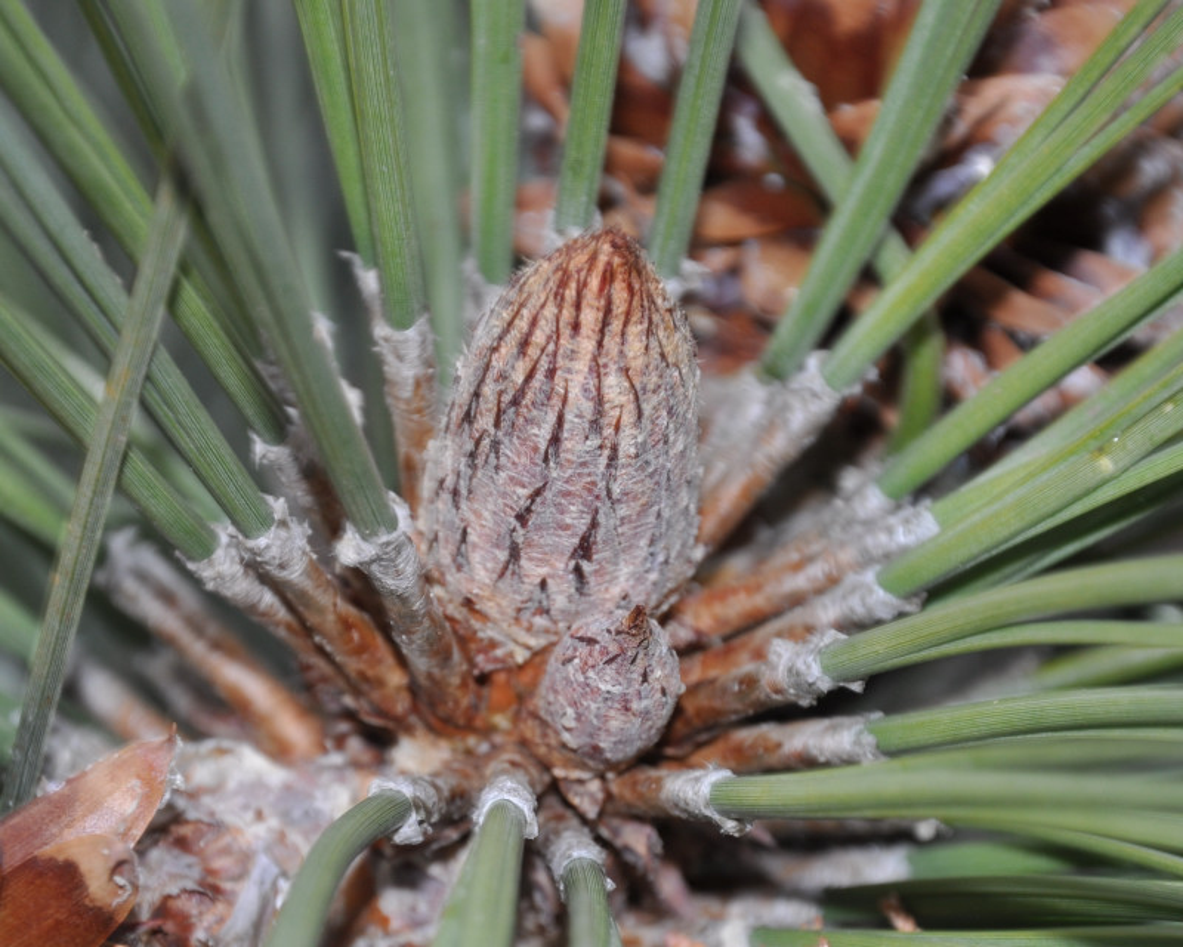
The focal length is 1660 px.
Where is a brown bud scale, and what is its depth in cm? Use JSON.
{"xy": [565, 455], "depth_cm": 5.6}
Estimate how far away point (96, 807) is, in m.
0.05
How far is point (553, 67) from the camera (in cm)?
7.0
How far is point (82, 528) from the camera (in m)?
0.05
